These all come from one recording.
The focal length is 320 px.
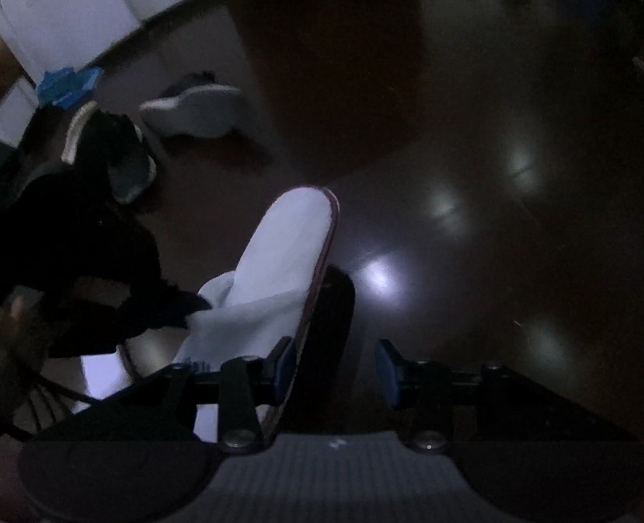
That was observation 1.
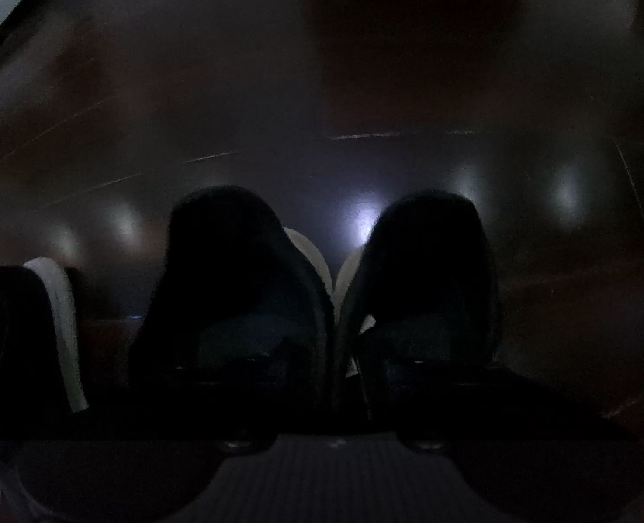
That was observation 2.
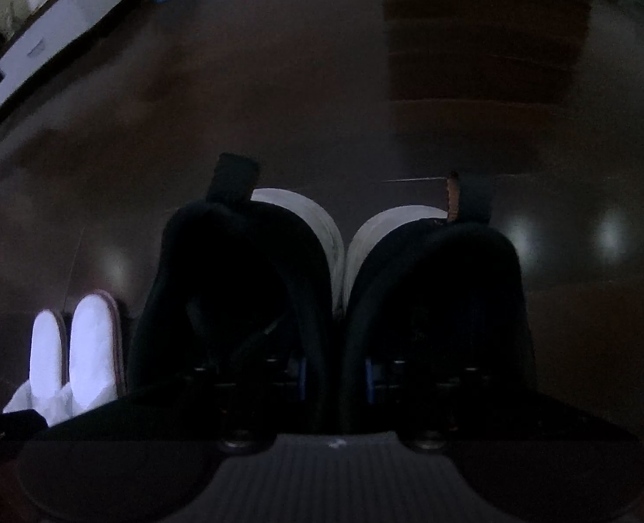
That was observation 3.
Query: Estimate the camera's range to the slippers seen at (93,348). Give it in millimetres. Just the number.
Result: 228
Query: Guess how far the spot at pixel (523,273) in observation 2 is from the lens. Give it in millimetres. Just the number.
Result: 190
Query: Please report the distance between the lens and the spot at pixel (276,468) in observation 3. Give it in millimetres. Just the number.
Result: 49
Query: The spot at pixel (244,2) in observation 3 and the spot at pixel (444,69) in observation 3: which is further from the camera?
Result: spot at pixel (244,2) in observation 3
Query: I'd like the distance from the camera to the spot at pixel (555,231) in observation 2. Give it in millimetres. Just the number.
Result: 195
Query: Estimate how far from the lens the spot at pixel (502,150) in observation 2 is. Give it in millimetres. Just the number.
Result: 211
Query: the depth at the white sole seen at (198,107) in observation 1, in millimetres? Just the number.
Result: 462
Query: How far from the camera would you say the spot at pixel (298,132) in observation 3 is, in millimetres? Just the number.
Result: 282
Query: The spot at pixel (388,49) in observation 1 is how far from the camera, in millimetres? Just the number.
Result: 579
